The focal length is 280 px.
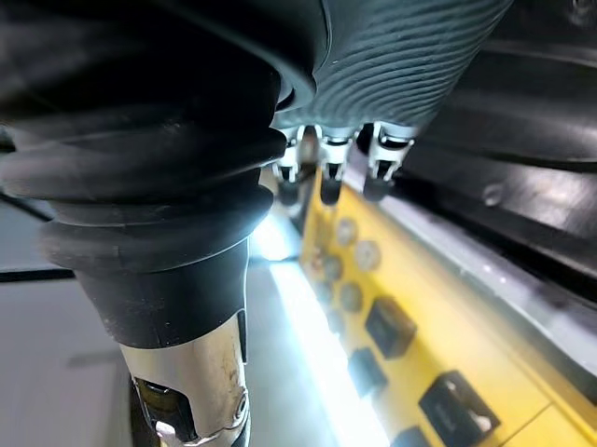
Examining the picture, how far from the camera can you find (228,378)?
96 mm

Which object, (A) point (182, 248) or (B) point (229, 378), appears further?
(B) point (229, 378)

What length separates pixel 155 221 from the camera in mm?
63

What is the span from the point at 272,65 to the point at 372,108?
0.139ft

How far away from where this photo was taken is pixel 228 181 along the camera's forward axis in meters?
0.067

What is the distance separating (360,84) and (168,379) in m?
0.102

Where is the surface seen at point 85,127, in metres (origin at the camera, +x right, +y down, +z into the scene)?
(-0.036, -0.019, 0.050)

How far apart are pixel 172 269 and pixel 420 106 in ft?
0.291

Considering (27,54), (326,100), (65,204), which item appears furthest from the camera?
(326,100)

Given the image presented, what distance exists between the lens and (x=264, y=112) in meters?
0.066

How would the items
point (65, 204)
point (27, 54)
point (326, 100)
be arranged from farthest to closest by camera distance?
point (326, 100), point (65, 204), point (27, 54)

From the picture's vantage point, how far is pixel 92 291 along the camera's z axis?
7.2 centimetres

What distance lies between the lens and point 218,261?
76 mm

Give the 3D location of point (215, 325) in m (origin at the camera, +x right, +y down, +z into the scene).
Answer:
(-0.022, 0.027, 0.084)

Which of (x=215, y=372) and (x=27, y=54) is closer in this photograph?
(x=27, y=54)

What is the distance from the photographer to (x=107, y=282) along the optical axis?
0.228 feet

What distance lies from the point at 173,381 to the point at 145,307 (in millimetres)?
27

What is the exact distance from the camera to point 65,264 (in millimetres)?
66

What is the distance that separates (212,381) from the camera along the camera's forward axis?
91 millimetres

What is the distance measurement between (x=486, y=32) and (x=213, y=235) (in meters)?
0.084

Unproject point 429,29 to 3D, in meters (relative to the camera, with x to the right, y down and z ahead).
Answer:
(0.031, -0.046, 0.063)

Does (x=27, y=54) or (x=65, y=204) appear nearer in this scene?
(x=27, y=54)
